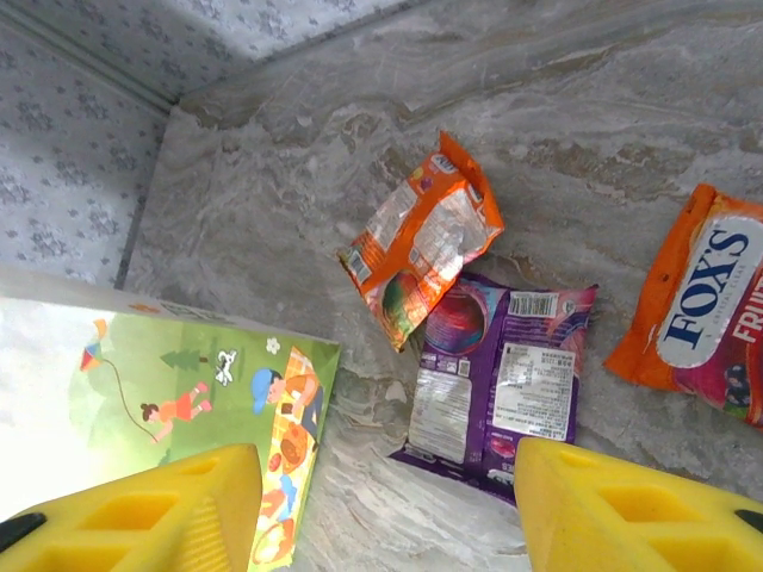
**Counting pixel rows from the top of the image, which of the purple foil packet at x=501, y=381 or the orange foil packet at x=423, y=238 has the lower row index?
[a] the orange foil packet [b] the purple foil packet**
a

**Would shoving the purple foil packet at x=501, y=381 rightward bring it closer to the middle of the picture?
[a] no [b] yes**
a

